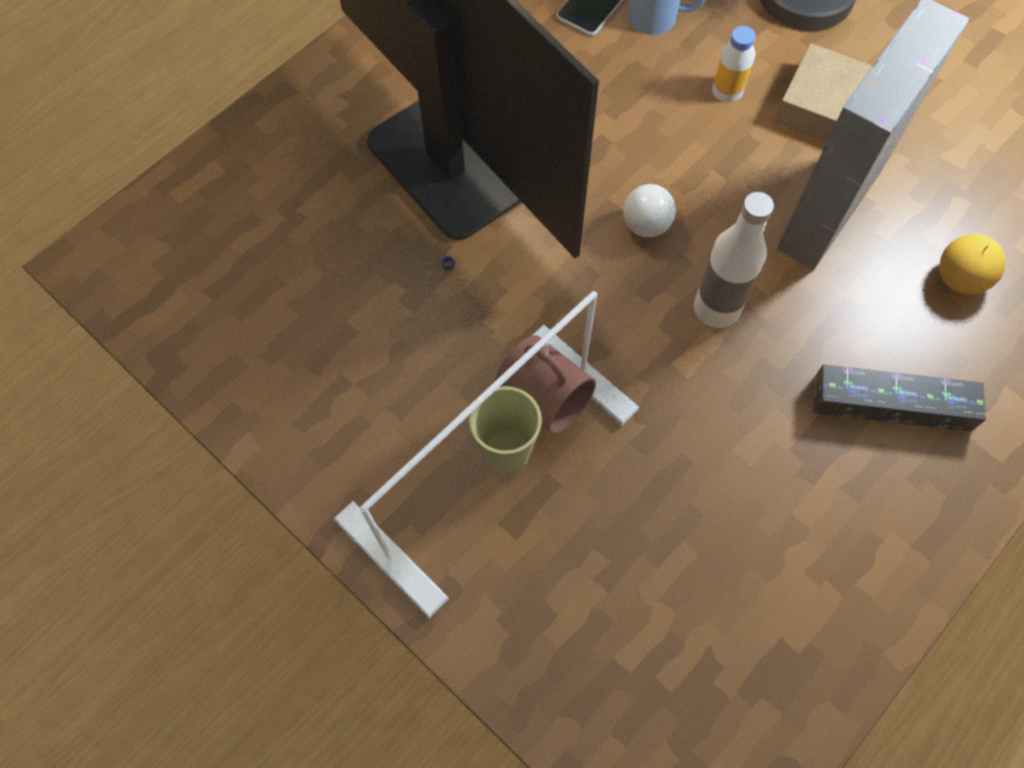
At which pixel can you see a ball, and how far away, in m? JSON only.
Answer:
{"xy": [649, 210], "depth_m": 1.210}

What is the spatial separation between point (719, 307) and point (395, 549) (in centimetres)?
48.2

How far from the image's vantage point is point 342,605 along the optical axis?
1976 millimetres

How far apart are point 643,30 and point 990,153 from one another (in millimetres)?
512

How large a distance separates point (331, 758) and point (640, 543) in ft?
3.46

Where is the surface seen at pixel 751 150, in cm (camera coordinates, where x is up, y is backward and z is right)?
(32.1, -132.0, 32.9)

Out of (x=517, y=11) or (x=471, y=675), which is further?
(x=471, y=675)

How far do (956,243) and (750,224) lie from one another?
1.123 feet

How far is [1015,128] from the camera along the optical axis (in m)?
1.33

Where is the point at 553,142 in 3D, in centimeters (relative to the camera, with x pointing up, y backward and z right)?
(25.7, -102.3, 4.4)

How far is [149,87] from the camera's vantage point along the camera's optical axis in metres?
2.51

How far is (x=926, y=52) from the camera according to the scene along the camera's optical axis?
1027 mm

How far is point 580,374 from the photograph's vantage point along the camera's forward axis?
1.05 meters

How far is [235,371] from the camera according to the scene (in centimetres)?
119.4

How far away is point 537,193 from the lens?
114.3cm

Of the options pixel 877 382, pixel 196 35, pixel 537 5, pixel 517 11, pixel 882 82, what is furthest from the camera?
pixel 196 35

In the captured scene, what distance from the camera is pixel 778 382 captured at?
1183mm

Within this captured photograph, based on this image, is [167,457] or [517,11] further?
[167,457]
